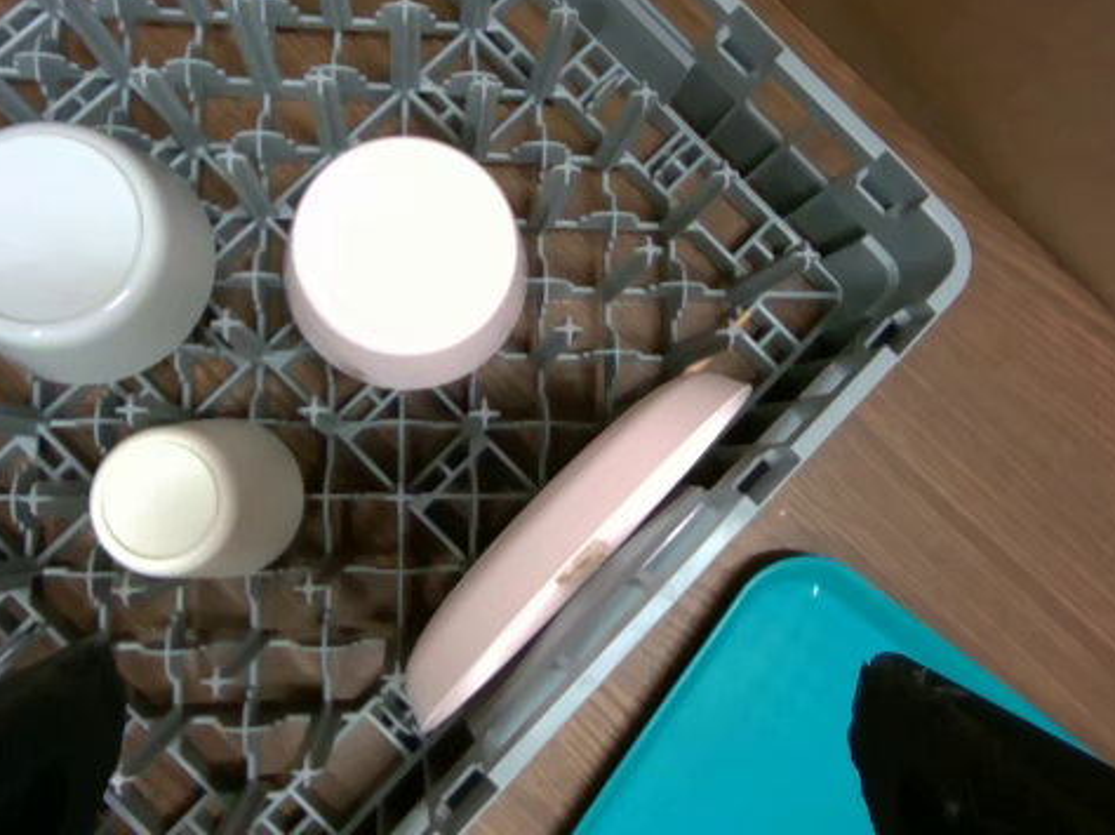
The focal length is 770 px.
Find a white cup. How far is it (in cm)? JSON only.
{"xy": [69, 231], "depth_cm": 31.4}
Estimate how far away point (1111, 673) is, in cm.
45.2
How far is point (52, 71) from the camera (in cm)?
41.0
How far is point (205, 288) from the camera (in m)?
0.36
